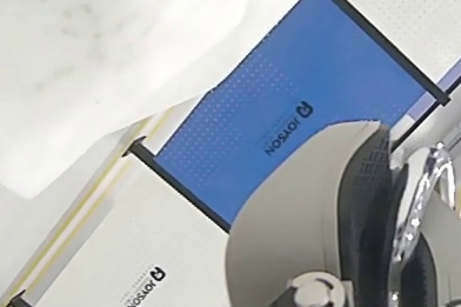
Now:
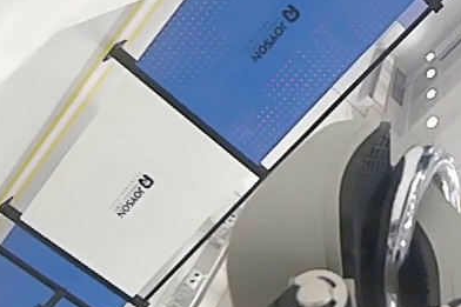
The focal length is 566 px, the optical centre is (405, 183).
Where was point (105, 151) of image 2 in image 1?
[120, 243]
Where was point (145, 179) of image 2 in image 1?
[157, 271]
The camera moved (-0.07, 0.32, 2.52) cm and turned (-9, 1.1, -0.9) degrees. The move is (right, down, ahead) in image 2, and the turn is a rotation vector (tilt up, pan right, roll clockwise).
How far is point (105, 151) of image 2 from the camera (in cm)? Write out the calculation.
In image 1: (120, 243)
Lens distortion: too large to triangulate
Depth: about 386.0 cm
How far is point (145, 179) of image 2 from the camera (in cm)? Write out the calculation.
In image 1: (157, 271)
Lens distortion: small
Without the rotation = (157, 271) rotated by (9, -1.1, 0.9) degrees = (146, 178)
Shift in x = 146 - 145 = 1 px, too small to triangulate
Depth: about 397.3 cm
